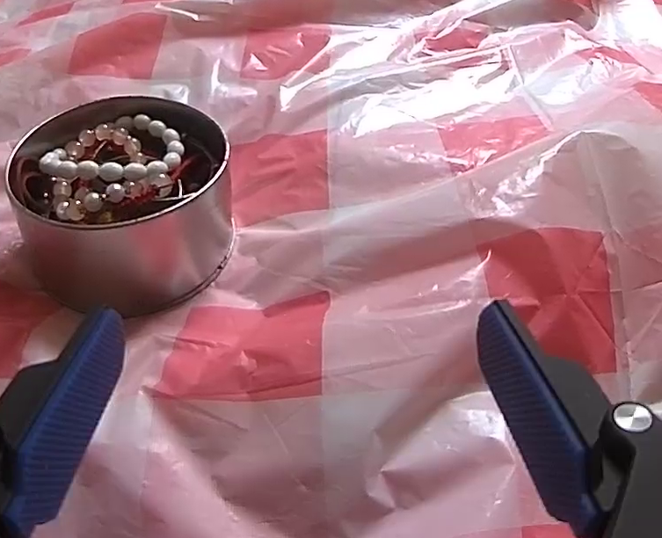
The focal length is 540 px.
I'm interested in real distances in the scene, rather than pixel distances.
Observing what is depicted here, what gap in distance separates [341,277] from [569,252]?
86 mm

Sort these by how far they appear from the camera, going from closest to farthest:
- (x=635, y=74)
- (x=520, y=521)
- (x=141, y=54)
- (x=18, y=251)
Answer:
(x=520, y=521) → (x=18, y=251) → (x=635, y=74) → (x=141, y=54)

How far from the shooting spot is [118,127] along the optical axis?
24.2cm

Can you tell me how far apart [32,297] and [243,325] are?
9.6 centimetres

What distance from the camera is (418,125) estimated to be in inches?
10.63

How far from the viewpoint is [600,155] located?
0.680ft

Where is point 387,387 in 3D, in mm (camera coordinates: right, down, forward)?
(18, 37, 165)

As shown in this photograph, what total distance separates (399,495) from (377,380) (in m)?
0.037

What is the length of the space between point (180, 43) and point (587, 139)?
0.255 meters

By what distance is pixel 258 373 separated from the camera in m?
0.172

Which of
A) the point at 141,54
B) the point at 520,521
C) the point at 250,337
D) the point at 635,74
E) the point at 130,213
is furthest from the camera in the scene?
the point at 141,54

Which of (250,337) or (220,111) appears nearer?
(250,337)

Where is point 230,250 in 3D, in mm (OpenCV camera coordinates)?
(-43, -7, 230)

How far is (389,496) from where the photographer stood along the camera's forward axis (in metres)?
0.152

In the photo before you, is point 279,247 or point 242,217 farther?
point 242,217

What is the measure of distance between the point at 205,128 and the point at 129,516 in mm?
164

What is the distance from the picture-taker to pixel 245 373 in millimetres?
172

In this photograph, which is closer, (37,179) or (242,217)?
(37,179)

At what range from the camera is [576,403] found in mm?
88

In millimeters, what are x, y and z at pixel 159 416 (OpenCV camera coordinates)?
(-54, 49, 166)

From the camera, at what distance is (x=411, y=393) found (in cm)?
16.5

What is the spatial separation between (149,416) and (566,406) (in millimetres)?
129

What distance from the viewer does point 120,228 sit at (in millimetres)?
179
